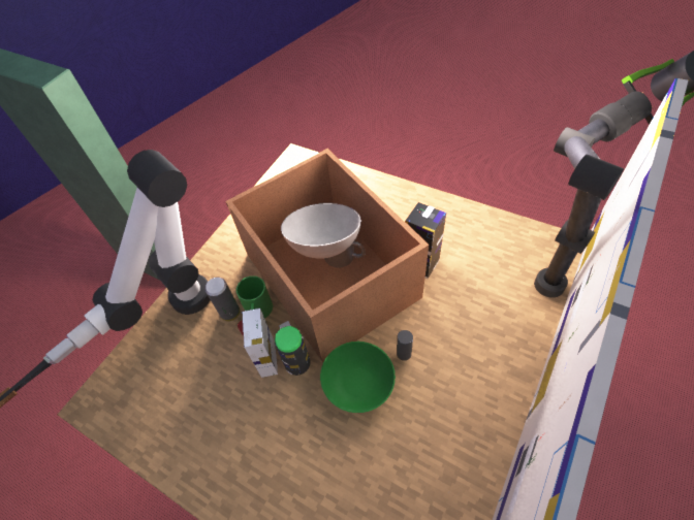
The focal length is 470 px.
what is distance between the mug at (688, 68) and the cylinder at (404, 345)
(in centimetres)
~80.3 cm

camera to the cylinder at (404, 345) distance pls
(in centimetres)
~102.4 cm

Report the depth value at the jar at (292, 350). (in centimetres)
~98.1 cm

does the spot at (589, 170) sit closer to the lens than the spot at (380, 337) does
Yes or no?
yes

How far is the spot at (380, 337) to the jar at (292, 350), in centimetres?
~24.5 cm

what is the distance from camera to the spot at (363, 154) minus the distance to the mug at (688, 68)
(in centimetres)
~191.2 cm

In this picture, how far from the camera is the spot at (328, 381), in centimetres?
~105.1 cm

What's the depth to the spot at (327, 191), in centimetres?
~131.0 cm

